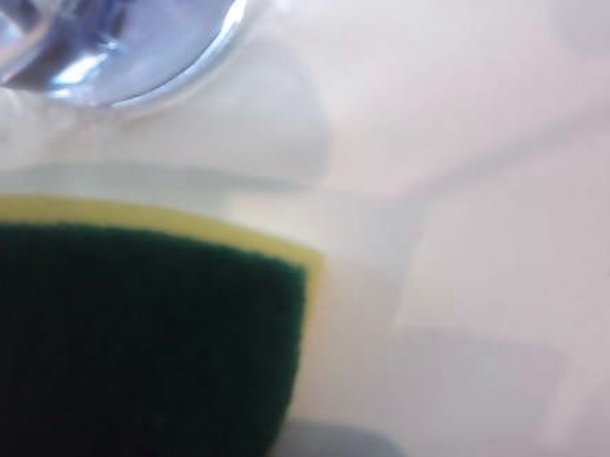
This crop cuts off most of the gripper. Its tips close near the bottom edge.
* **the sponge offset from gripper (L/R):** 2.4 centimeters to the left
* **camera-to-sponge distance:** 9.8 centimeters
* **the sponge above/below tool axis (wrist cam):** 0.8 centimeters up
